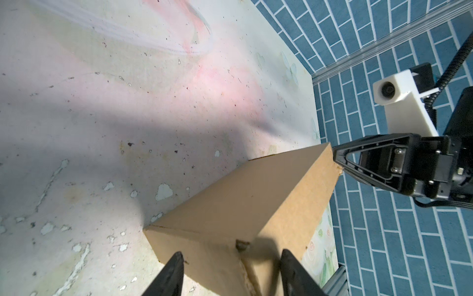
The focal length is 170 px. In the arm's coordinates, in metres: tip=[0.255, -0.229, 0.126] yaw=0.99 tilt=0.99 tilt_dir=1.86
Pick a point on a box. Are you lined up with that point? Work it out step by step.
Box: at (230, 262)
Spot straight below the gripper: (228, 258)
Error right in the picture ≈ -0.007 m
Error up in the picture ≈ 0.001 m
Picture right, in the arm's axes = (cos(yaw), sin(yaw)) = (cos(0.99), sin(0.99)) = (0.549, 0.836)
Picture up, in the arm's axes = (-sin(yaw), cos(yaw)) = (-0.836, 0.549)
Move = error right × picture right + error up × picture up = -0.007 × (0.549, 0.836) + 0.001 × (-0.836, 0.549) = (-0.005, -0.005) m
Target = tip + move = (0.255, -0.229) + (-0.005, -0.005) = (0.250, -0.234) m
Distance to move = √((-0.005)² + (-0.005)²) = 0.007 m
Lined up (within 0.02 m)? 0.007 < 0.02, so yes
